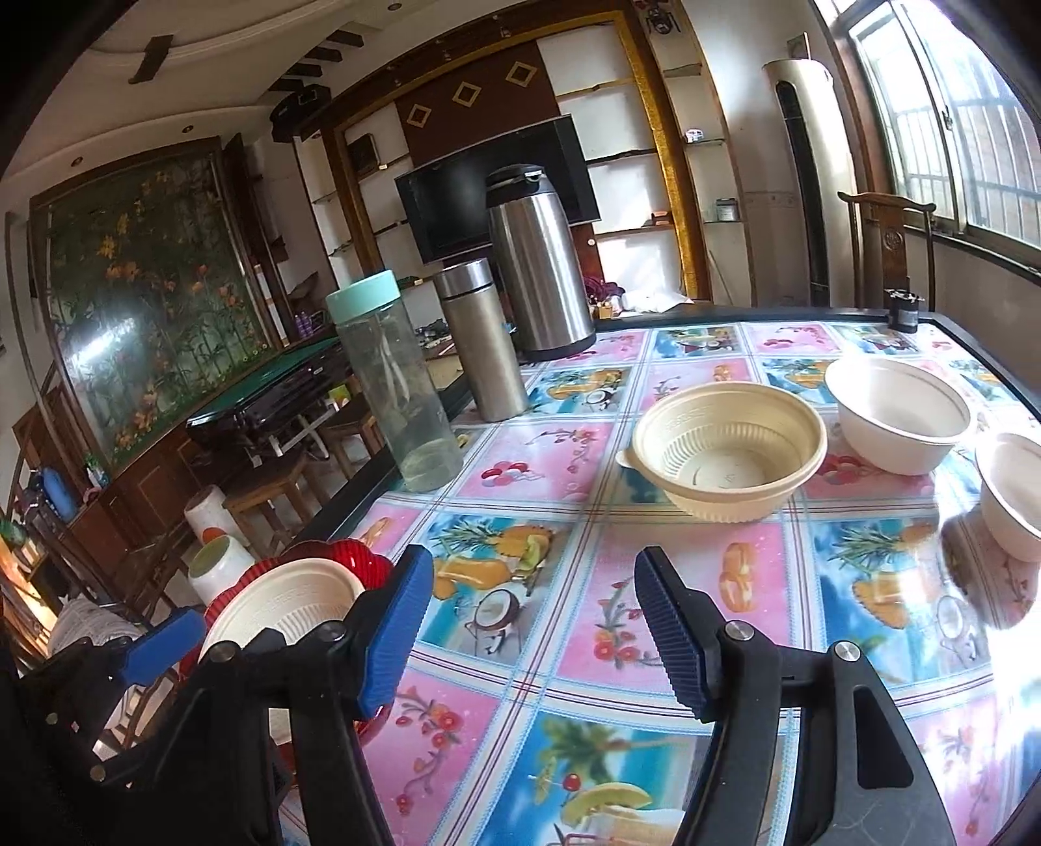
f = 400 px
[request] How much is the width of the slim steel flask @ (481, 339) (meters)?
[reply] Something like 0.062 m.
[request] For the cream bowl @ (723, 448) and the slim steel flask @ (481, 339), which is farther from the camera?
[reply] The slim steel flask lies farther out.
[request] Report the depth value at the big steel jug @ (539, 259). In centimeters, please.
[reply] Looks like 54.8 cm.
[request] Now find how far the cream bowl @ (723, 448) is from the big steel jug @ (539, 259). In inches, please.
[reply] About 15.6 in apart.
